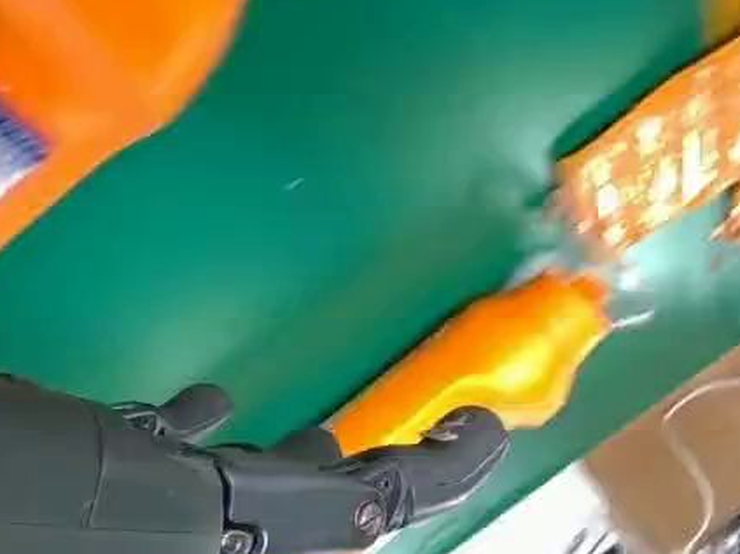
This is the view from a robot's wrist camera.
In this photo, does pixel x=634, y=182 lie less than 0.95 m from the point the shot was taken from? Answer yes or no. Yes
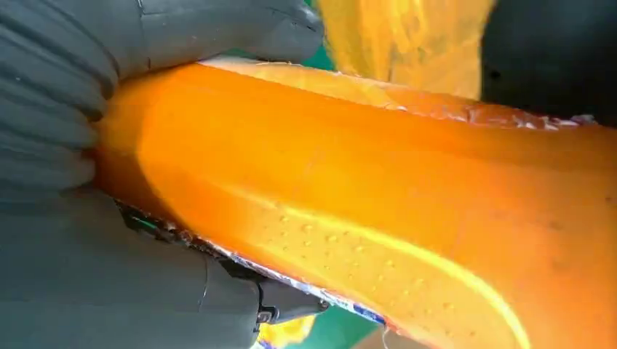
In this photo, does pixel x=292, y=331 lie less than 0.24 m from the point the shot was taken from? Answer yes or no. No
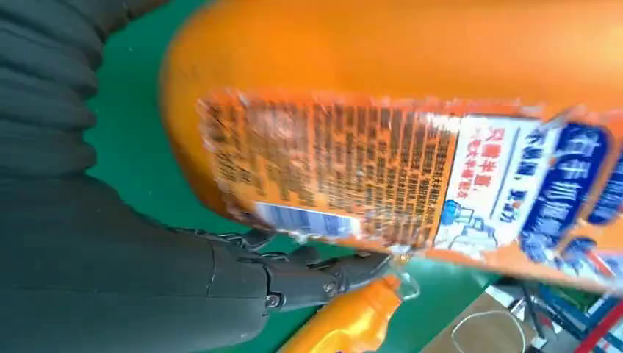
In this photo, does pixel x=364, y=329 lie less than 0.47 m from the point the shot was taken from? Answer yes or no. Yes
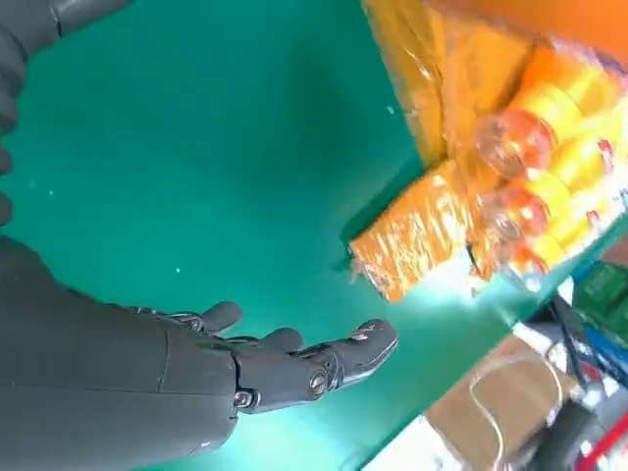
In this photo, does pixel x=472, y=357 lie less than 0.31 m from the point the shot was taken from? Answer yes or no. No
